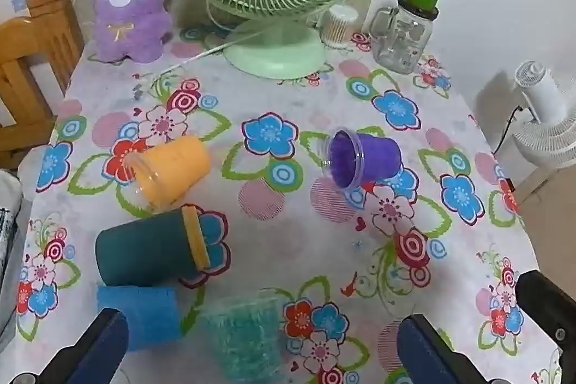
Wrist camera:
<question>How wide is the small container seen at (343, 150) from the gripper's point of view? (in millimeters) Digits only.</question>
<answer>61</answer>
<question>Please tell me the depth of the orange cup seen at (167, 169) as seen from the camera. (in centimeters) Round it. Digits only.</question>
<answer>33</answer>
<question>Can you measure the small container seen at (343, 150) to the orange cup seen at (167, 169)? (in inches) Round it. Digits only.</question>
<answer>8</answer>
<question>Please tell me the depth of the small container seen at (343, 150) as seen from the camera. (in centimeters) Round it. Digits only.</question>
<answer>41</answer>
